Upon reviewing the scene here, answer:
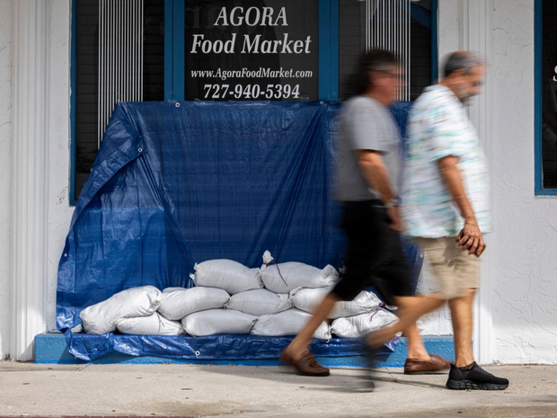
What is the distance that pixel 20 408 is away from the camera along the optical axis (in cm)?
893

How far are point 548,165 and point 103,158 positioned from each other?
10.9ft

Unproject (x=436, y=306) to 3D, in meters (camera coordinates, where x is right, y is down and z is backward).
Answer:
(0.89, 0.55, -9.13)

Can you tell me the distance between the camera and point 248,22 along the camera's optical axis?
40.9 ft

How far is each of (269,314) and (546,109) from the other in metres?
2.61

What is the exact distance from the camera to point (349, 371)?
36.3 ft

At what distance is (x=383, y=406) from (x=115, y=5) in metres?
4.77

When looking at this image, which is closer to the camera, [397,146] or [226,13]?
[397,146]

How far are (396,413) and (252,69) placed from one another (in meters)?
4.53

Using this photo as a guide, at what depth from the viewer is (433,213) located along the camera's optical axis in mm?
9157

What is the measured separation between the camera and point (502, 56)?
11.9 metres

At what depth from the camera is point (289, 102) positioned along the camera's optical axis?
480 inches

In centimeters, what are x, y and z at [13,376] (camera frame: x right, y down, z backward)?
(-177, 111, -1071)

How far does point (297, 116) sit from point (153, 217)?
133cm

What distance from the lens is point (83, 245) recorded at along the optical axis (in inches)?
472

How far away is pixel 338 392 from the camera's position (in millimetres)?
9605

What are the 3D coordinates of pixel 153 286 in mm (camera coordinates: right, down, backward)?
(-935, 576, -12016)

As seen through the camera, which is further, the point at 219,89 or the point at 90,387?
the point at 219,89

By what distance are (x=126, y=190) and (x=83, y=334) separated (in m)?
1.24

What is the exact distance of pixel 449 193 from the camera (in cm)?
902
